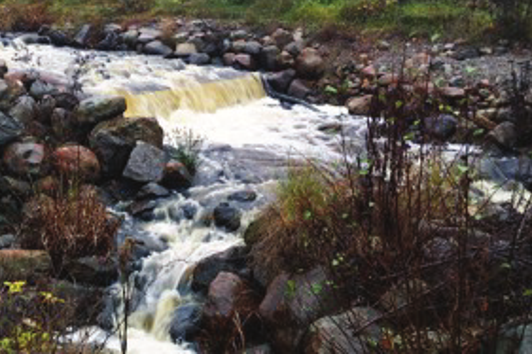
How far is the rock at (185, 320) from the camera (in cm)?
532.0
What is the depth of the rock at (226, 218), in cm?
671.3
